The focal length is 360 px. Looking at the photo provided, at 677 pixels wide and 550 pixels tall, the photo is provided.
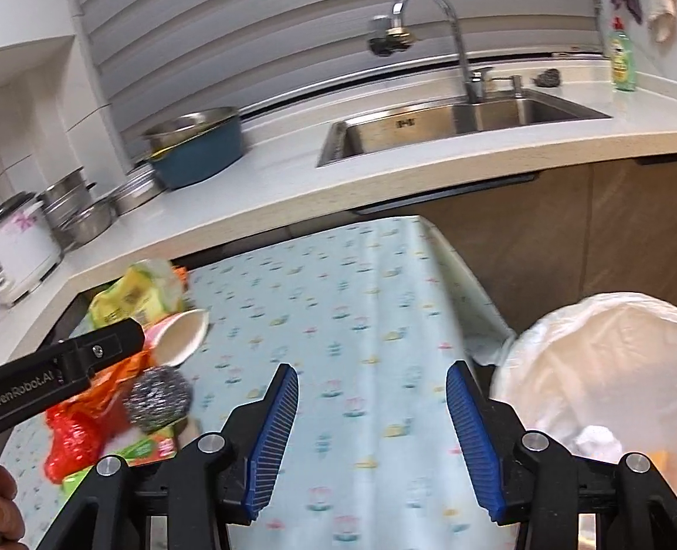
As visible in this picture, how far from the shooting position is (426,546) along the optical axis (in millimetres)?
164

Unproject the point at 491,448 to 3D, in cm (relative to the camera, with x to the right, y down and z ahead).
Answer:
(3.5, 4.1, 7.3)

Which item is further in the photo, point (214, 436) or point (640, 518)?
point (214, 436)

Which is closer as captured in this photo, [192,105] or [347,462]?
[347,462]

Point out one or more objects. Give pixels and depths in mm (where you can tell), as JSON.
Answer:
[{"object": "orange scrap", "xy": [660, 461]}, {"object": "bin", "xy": [622, 388], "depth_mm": 315}]

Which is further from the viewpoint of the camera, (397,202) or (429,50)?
(429,50)

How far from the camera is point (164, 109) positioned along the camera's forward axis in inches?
39.87

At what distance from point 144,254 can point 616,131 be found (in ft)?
2.729

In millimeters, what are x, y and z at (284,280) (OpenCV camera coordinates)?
(-69, 7, 464)

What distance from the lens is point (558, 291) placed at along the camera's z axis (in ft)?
2.008

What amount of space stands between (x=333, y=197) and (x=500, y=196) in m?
0.255

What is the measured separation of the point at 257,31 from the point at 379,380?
103.0cm

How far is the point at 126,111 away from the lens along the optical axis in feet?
3.314

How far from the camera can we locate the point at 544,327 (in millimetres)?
287

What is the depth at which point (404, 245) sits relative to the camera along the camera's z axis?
17.42 inches

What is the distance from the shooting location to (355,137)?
0.923 m

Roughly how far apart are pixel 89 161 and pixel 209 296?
1.031 meters

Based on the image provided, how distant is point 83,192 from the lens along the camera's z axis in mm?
920
